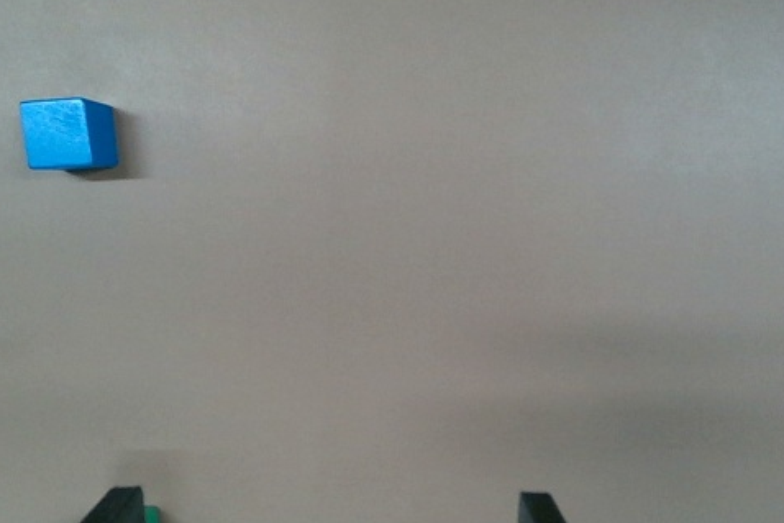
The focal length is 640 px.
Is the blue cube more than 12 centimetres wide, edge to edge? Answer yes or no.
No.
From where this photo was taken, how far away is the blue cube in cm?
About 46.4 centimetres.
